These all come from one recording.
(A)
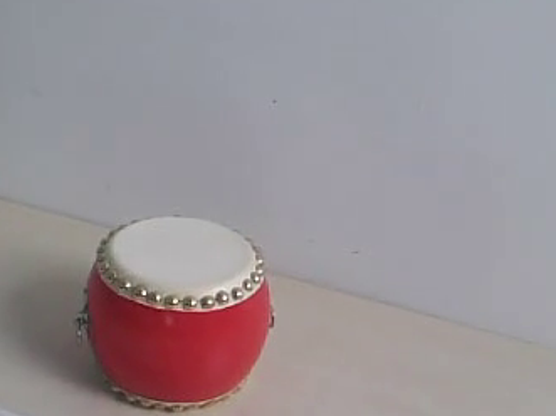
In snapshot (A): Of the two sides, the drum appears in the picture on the left.
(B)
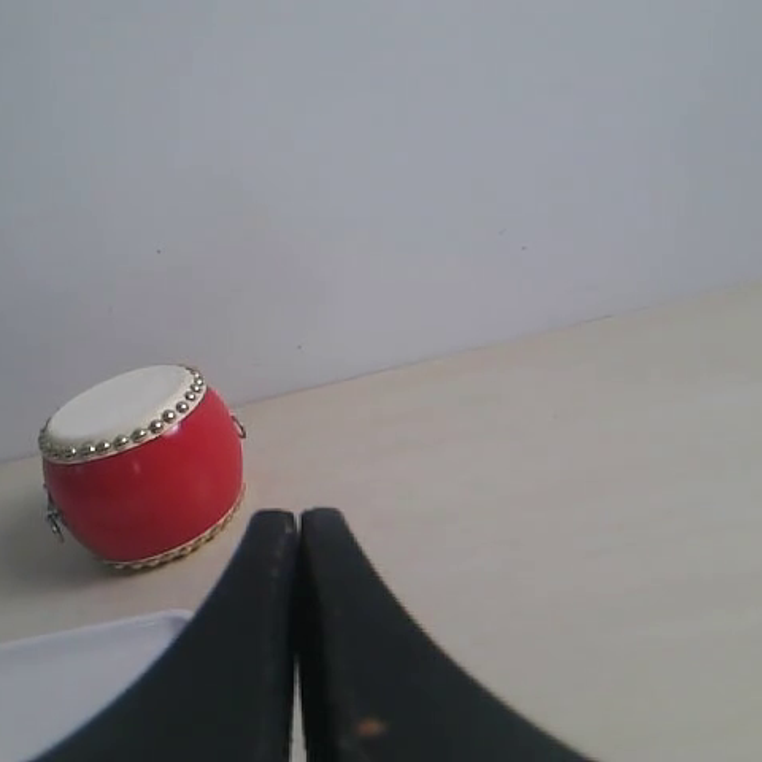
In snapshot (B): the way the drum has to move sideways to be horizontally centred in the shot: right.
